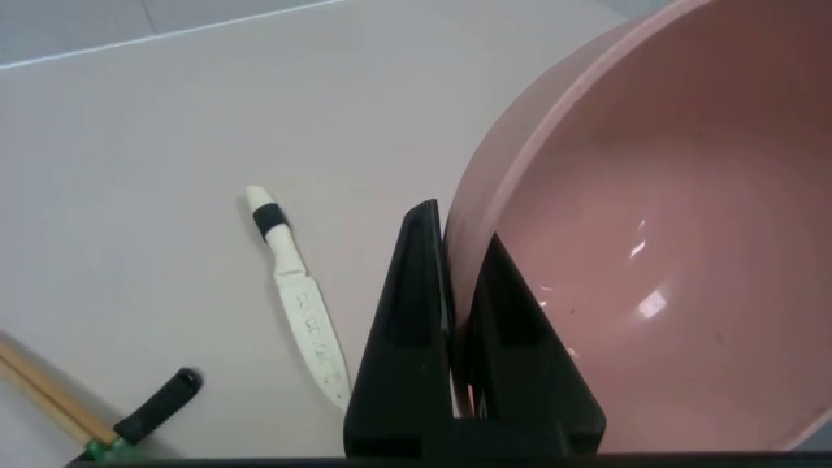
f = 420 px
How do the bowl and the white knife compare, which is closer to the camera? the bowl
how wide would u say the white knife is
Roughly is fine. Spell it out. three centimetres
The bowl and the white knife: distance? Roughly is fine. Spell it out. twenty-two centimetres
